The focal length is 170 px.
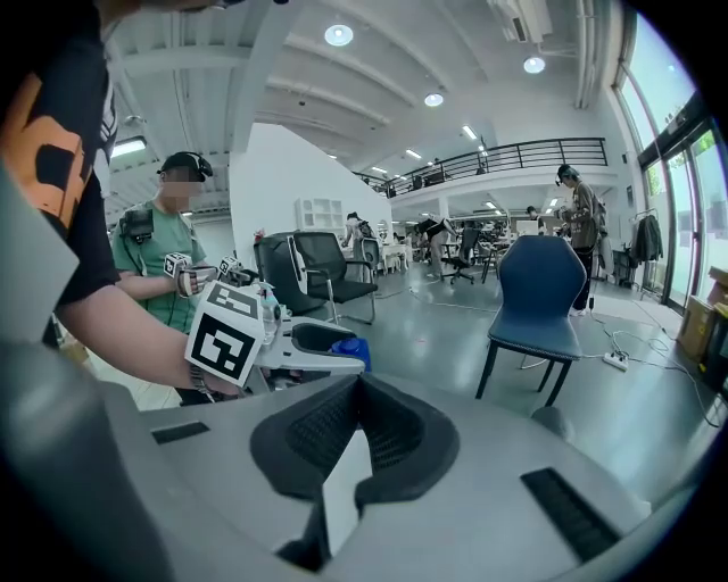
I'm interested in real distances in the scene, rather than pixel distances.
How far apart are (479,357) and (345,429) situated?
54.46 inches

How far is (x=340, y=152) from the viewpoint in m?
5.504

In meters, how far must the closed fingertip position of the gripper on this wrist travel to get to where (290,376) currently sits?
0.109

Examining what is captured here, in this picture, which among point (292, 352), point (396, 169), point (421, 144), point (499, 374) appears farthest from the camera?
point (396, 169)

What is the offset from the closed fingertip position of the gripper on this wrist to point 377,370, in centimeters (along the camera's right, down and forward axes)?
(11.4, 51.5, 101.4)

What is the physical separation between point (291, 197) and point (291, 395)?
3536mm

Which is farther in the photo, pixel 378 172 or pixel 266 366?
pixel 378 172

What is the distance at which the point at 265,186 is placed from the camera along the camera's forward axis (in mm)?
2438

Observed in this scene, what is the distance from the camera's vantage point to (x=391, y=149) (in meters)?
5.295

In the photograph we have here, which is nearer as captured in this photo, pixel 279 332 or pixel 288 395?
pixel 288 395

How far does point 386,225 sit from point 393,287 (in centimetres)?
252.1

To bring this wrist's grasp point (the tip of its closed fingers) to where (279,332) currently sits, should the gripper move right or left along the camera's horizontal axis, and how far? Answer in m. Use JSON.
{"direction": "left", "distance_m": 0.094}

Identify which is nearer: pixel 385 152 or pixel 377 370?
pixel 377 370

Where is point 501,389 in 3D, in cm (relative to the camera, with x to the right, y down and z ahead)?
(81.4, 59.2, 75.2)

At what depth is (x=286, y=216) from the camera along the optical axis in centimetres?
281.1

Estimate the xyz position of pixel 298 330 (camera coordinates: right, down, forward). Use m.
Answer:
(-0.086, 0.057, 0.222)

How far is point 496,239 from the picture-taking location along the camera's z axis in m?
4.219

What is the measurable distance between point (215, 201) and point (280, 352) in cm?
520.9

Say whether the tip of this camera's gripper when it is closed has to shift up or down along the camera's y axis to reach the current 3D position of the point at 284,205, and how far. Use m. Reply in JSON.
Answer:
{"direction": "up", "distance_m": 1.554}

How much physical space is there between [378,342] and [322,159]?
13.027 feet

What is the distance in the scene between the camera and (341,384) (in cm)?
9.3

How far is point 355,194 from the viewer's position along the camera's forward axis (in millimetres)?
4049

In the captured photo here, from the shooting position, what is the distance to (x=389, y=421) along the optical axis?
74 millimetres

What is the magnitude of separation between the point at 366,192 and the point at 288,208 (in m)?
2.402

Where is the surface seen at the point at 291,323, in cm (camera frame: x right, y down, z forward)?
(-9.8, 5.0, 23.0)

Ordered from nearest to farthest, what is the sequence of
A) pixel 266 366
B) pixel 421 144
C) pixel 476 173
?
pixel 266 366
pixel 476 173
pixel 421 144

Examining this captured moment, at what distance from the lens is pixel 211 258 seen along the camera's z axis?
364.3 centimetres
